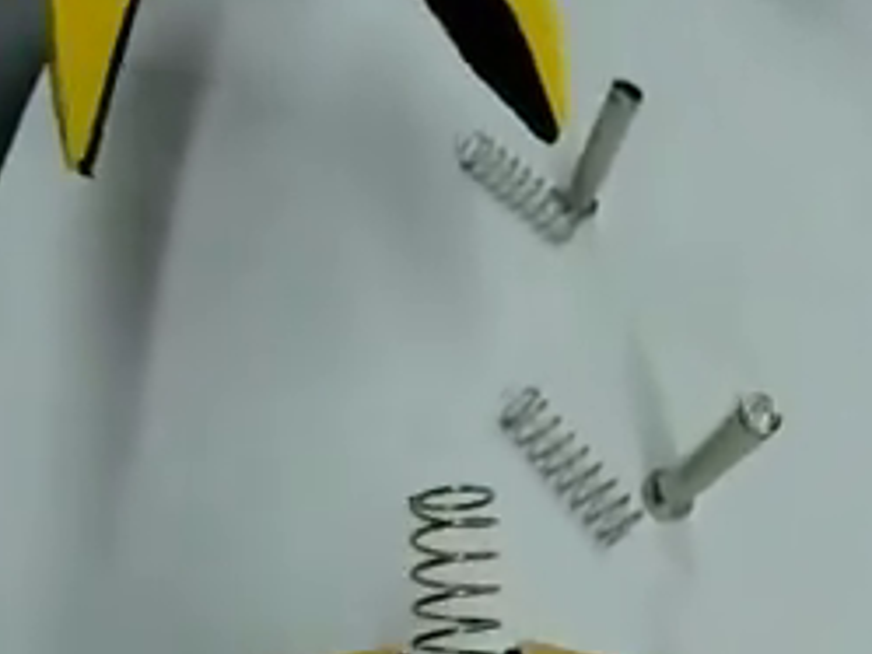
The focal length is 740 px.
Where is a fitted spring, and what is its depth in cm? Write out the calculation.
Location: (485, 159)
Endpoints: (463, 138), (571, 233)
Apparent size = √((571 - 463)² + (233 - 138)²) = 144 px
True size ≈ 5.6 cm
Distance = focal length · true size / apparent size = 740 · 5.6 / 144 = 28.8 cm
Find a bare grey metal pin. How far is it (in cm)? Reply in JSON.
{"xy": [670, 491], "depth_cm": 20.7}
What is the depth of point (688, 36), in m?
0.371
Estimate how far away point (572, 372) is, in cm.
23.7
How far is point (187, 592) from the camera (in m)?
0.178
